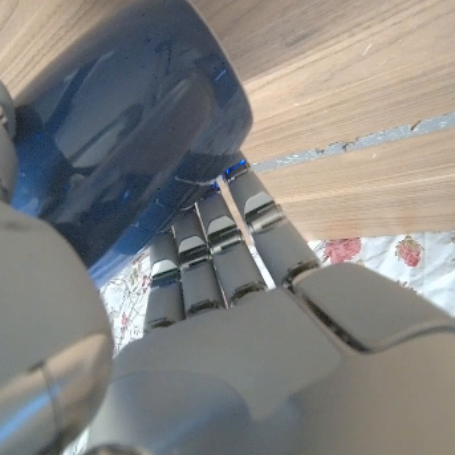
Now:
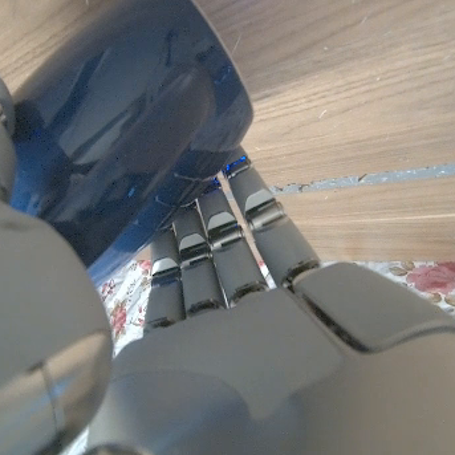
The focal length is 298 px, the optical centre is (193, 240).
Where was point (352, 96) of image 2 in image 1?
[401, 21]
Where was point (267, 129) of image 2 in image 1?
[304, 78]
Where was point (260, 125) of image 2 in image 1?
[296, 75]
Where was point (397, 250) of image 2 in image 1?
out of view
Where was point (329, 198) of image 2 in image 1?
[377, 156]
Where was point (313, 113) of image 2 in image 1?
[356, 50]
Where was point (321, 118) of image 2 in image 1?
[366, 56]
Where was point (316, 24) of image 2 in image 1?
out of view
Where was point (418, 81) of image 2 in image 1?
out of view
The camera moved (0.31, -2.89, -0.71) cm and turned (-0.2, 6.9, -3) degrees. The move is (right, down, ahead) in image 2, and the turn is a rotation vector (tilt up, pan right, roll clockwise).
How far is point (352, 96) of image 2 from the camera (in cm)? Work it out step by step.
Same point in image 1: (401, 21)
Lens distortion: small, but non-square pixels can throw off triangulation
Depth ≈ 21.3 cm
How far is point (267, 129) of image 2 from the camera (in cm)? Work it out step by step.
Same point in image 1: (304, 78)
Lens distortion: small, but non-square pixels can throw off triangulation
Depth ≈ 25.7 cm
